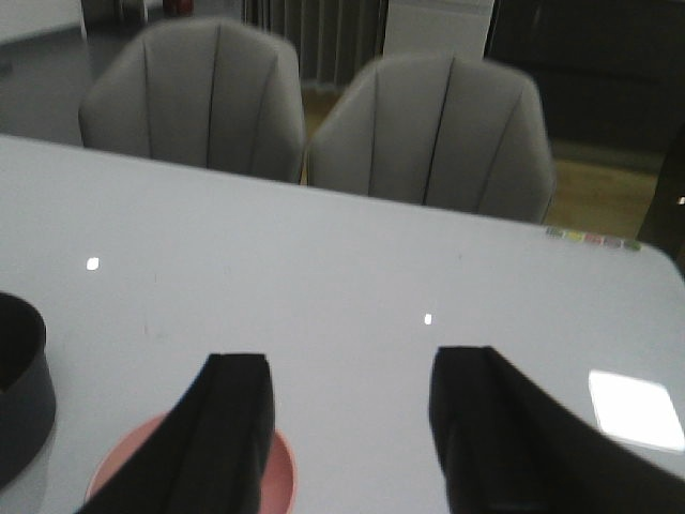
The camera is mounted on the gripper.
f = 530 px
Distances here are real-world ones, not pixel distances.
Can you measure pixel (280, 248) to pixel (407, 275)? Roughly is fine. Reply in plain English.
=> The segment joining pixel (280, 248) and pixel (407, 275) has a length of 7 in.
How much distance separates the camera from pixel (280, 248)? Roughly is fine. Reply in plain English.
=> From the viewpoint of this photo, pixel (280, 248) is 28 in away.
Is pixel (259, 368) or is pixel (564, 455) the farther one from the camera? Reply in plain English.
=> When pixel (259, 368) and pixel (564, 455) are compared by camera distance, the farther is pixel (259, 368).
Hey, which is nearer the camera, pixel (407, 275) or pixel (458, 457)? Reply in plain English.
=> Looking at pixel (407, 275) and pixel (458, 457), what sits nearer the lens is pixel (458, 457).
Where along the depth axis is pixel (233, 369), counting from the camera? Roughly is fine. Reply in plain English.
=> Seen from the camera, pixel (233, 369) lies at a depth of 4 in.
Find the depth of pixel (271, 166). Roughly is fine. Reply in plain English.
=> Looking through the camera, pixel (271, 166) is about 44 in away.
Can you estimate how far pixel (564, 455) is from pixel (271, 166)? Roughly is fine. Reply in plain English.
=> In the real scene, pixel (271, 166) and pixel (564, 455) are separated by 42 in, point to point.
